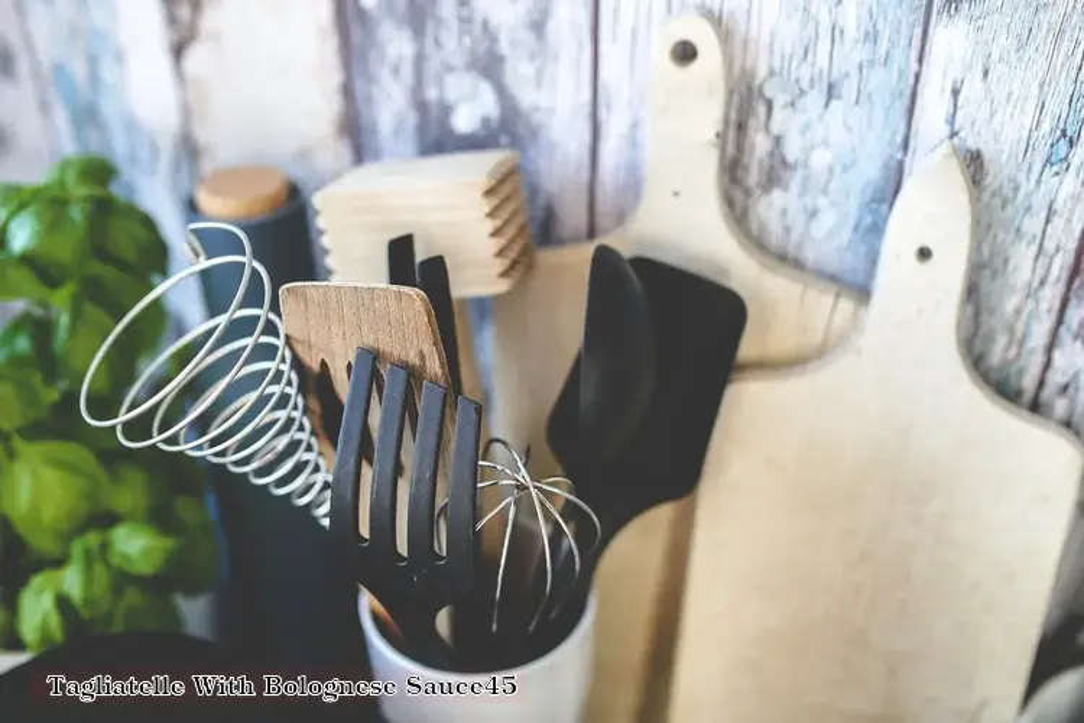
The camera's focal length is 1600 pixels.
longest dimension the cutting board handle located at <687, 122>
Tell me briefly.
10.7 cm.
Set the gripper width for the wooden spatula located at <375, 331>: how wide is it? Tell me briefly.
5.7 cm wide.
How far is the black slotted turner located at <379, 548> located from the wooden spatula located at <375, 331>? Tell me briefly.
It comes to 9.1 cm.
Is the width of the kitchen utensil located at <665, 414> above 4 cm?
Yep.
